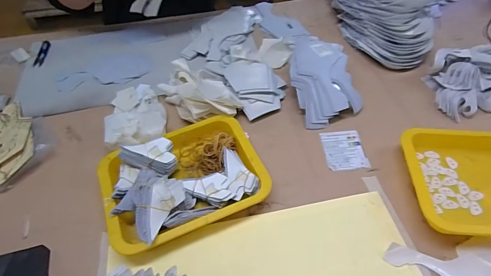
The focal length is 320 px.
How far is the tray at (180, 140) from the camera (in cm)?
53.5
